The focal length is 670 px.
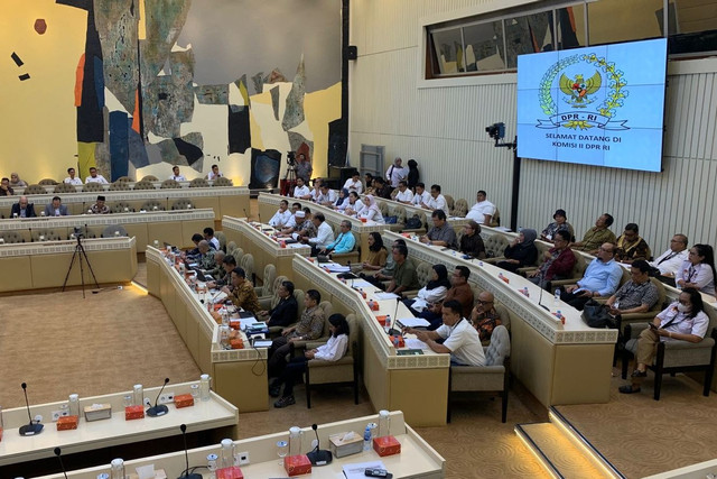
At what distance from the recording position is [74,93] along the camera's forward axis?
17.3 meters

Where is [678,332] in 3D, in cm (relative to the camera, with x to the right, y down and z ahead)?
(291, 85, 608)

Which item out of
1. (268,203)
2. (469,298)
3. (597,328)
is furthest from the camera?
(268,203)

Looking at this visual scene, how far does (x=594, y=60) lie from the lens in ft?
32.8

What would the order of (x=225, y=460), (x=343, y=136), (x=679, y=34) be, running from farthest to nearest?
(x=343, y=136) → (x=679, y=34) → (x=225, y=460)

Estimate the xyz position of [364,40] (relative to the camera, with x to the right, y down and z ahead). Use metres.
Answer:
(0.18, -5.64, 18.98)

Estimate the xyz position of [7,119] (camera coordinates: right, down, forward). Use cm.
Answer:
(-883, -301, 1678)

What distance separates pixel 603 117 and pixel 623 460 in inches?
247

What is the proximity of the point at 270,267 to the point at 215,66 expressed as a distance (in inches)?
444

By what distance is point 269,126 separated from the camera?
1922 centimetres

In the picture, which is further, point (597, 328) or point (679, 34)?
point (679, 34)

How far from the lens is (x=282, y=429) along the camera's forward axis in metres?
6.12

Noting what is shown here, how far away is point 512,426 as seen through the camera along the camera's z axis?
5.94 m

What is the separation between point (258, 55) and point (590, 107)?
11.3 metres

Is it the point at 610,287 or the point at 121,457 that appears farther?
the point at 610,287

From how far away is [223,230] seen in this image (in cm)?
1337

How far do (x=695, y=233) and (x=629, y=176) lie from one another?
1445mm

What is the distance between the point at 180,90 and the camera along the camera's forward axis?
18.1 m

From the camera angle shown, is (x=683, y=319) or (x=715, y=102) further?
(x=715, y=102)

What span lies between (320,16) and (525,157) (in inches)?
389

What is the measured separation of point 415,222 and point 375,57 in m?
8.04

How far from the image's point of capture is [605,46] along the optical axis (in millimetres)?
9758

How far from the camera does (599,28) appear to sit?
10242 millimetres
